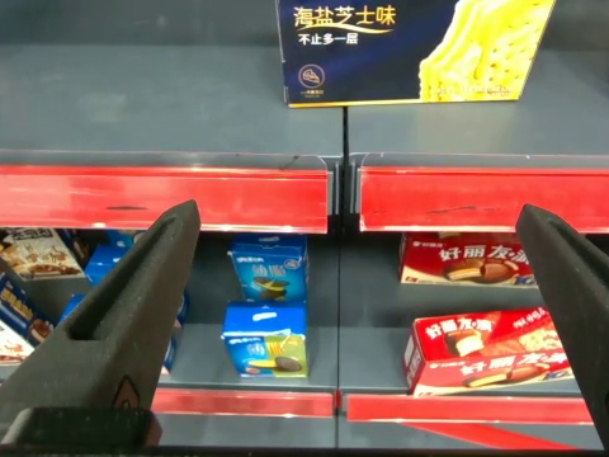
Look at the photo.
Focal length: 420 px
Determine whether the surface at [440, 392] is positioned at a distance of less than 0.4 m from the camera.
No.
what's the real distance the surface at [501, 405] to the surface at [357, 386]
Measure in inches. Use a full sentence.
The actual distance between the surface at [501, 405] and the surface at [357, 386] is close to 8.0 in.
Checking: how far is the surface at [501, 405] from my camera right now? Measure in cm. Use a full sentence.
In camera coordinates, the surface at [501, 405] has a depth of 55.3 cm.
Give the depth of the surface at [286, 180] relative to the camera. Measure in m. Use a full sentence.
The surface at [286, 180] appears at a camera distance of 0.251 m.
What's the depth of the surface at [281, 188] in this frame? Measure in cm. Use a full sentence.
Measured from the camera, the surface at [281, 188] is 25.4 cm away.
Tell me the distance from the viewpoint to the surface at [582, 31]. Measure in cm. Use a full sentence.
The camera is separated from the surface at [582, 31] by 33.5 cm.
